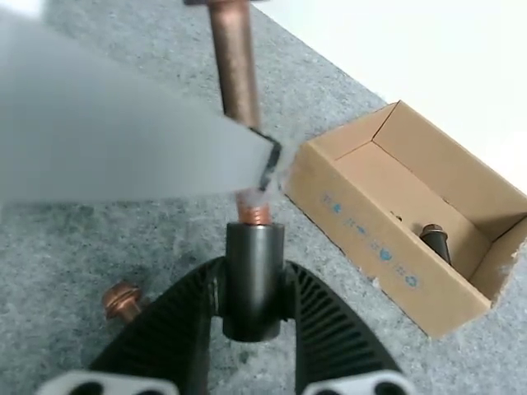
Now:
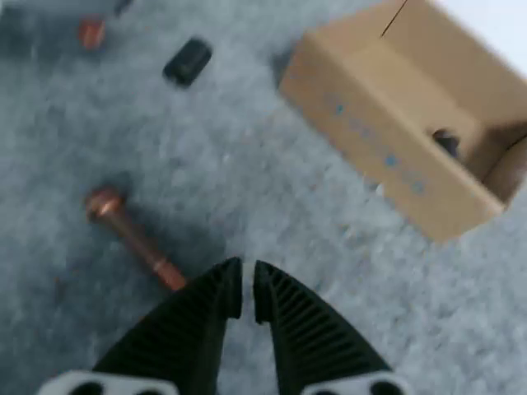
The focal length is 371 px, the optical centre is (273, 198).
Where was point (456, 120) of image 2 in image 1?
[444, 215]
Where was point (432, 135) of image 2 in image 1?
[422, 230]
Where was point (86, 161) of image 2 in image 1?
[107, 258]
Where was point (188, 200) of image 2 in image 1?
hidden
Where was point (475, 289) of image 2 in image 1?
[474, 384]
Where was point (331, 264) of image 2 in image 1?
hidden
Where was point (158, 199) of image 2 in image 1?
hidden
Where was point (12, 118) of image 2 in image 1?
[44, 218]
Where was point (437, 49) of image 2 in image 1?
[422, 152]
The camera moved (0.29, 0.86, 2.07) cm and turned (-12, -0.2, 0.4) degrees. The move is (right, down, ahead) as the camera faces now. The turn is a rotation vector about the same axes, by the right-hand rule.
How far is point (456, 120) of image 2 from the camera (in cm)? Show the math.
Match in image 1: (444, 215)
Lens distortion: small
With the camera's turn undone = (444, 215) rotated by (12, 0.2, -0.4) degrees = (448, 135)
Parallax in y = 135 - 120 = 15 px
Pixels from centre = 135 - 198 = -63 px
Depth = (focal length · move down - pixels from centre · move ahead) / parallax = (371 · 0.86 - (-63) · 2.07) / 15 = (319.06 - (-130.41)) / 15 = 449.47 / 15 = 30.0 cm
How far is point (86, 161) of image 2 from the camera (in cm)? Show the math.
Match in image 1: (107, 258)
Lens distortion: small
With the camera's turn undone = (107, 258) rotated by (12, 0.2, -0.4) degrees = (111, 181)
Parallax in x = 111 - 86 = 25 px
Pixels from centre = 111 - 273 = -162 px
Depth = (focal length · move right - pixels from centre · move ahead) / parallax = (371 · 0.29 - (-162) · 2.07) / 25 = (107.59 - (-335.34)) / 25 = 442.93 / 25 = 17.7 cm
